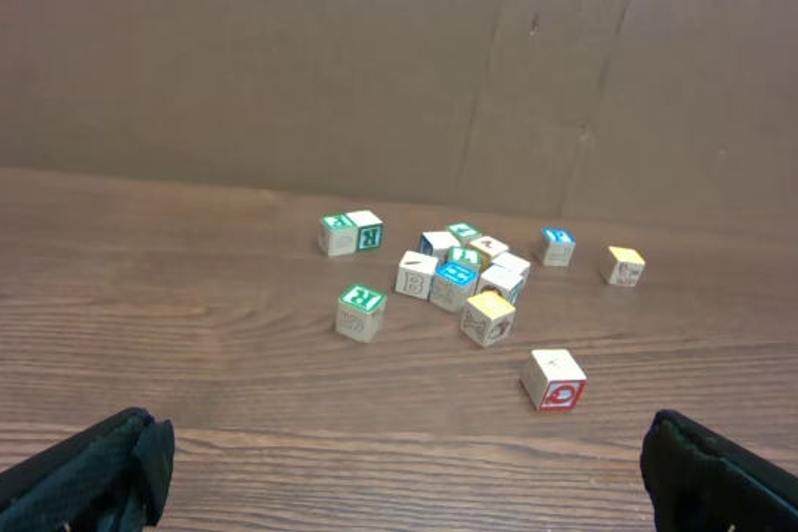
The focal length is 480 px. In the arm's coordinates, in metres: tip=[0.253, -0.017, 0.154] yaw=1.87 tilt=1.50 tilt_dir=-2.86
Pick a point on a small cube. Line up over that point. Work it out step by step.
Small cube: at (486, 318)
Going straight down, the gripper lands: below the picture
Error right in the picture ≈ 0.100 m
Error up in the picture ≈ 0.242 m
Picture right, in the arm's axes = (cos(yaw), sin(yaw)) = (cos(1.87), sin(1.87)) = (-0.295, 0.956)
Picture up, in the arm's axes = (-sin(yaw), cos(yaw)) = (-0.956, -0.295)
Move = error right × picture right + error up × picture up = 0.100 × (-0.295, 0.956) + 0.242 × (-0.956, -0.295) = (-0.261, 0.024) m
Target = tip + move = (0.253, -0.017) + (-0.261, 0.024) = (-0.008, 0.007) m
Length of the move = √((-0.261)² + 0.024²) = 0.262 m
Lined up before the move (within 0.02 m)? 0.262 ≥ 0.02, so no
